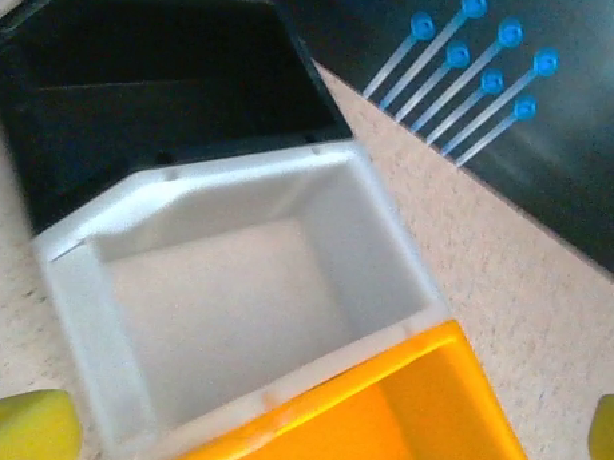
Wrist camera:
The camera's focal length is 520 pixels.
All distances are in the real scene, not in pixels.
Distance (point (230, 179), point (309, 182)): 6.6cm.
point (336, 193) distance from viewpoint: 32.9cm.
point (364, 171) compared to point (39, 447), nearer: Point (39, 447).
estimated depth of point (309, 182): 31.9cm.
